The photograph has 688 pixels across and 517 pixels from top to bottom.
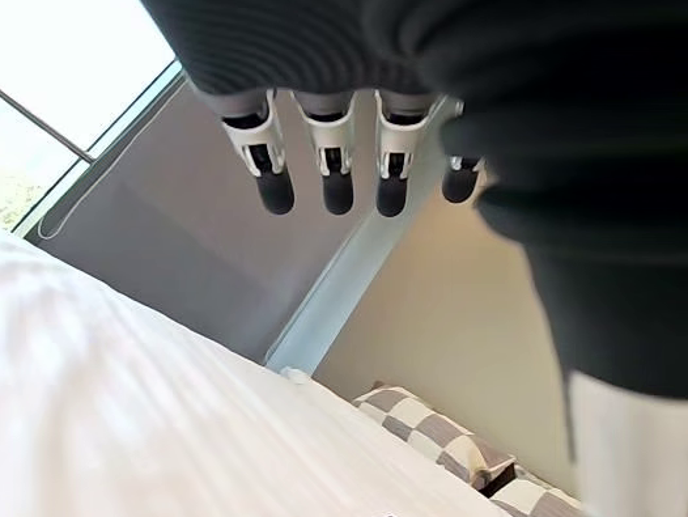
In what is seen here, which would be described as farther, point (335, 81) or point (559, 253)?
point (335, 81)

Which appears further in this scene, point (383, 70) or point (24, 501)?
point (24, 501)

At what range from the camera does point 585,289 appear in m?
0.07

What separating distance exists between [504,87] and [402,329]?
129.1cm

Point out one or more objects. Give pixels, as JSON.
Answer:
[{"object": "bright window", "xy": [15, 56]}]

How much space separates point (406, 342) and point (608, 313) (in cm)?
126.2

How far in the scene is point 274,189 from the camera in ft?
0.57

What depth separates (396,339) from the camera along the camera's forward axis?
130.0cm

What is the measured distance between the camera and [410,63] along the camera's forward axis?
0.07 metres

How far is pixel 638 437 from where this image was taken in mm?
74

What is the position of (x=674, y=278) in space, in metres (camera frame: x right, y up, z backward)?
(0.050, -0.003, -0.059)

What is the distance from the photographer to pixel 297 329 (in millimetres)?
1350

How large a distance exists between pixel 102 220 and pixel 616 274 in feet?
3.94

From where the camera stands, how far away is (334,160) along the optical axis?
0.18 meters

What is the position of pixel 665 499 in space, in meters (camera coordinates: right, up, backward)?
(0.061, -0.046, -0.075)

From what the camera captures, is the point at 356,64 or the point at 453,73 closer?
the point at 453,73

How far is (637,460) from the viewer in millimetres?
76
